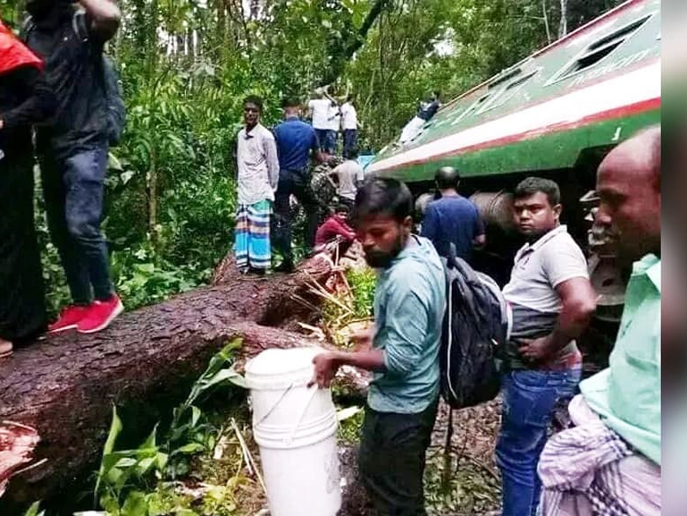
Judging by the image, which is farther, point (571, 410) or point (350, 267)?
point (350, 267)

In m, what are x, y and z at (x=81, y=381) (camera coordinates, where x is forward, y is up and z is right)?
(2.37, -0.46, -0.98)

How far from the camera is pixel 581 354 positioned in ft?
7.82

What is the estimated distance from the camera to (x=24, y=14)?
96.3 inches

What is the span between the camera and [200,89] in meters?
5.10

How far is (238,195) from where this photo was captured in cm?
423

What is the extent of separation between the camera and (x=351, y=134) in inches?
306

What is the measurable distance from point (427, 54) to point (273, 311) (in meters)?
4.89

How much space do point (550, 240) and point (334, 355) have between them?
0.79 meters

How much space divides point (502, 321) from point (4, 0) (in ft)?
7.31

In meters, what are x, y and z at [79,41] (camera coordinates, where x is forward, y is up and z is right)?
(2.36, 0.80, -0.98)

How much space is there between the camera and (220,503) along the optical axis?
250 centimetres

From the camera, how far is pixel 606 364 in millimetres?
2716

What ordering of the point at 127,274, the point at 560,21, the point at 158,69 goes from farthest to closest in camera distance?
the point at 560,21 → the point at 158,69 → the point at 127,274

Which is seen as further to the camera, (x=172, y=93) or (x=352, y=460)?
(x=172, y=93)

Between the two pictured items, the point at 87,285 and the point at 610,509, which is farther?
the point at 87,285

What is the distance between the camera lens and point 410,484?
202 centimetres

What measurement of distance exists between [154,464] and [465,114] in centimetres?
380

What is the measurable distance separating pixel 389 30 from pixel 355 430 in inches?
180

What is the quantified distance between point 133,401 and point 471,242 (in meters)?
1.99

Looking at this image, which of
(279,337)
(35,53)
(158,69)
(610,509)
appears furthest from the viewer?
(158,69)

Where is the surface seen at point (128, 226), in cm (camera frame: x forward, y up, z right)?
(411, 20, -139)

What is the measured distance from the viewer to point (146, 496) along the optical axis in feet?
7.67
